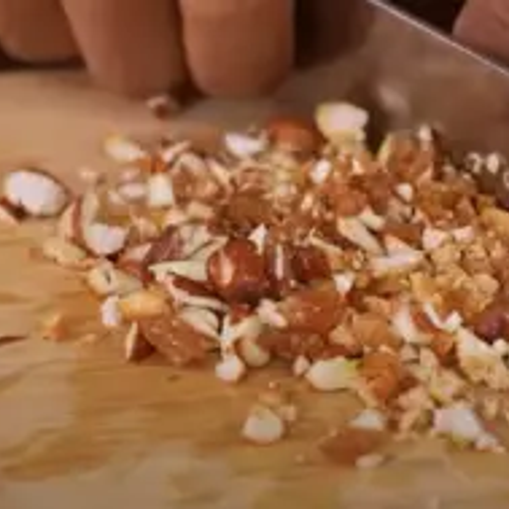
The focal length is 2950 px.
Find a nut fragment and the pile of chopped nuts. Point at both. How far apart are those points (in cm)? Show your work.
Nut fragment: pixel (176, 340), depth ≈ 47.6 cm
Pile of chopped nuts: pixel (356, 281), depth ≈ 48.8 cm
Offset across the image ≈ 3.0 cm
Depth offset = 48.8 − 47.6 = 1.2 cm
Distance = √(offset across the image² + depth offset²) = √(3.0² + 1.2²) = 3.2 cm
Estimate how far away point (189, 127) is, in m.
0.52
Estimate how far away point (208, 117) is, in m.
0.52
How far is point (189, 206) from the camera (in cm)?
50.1
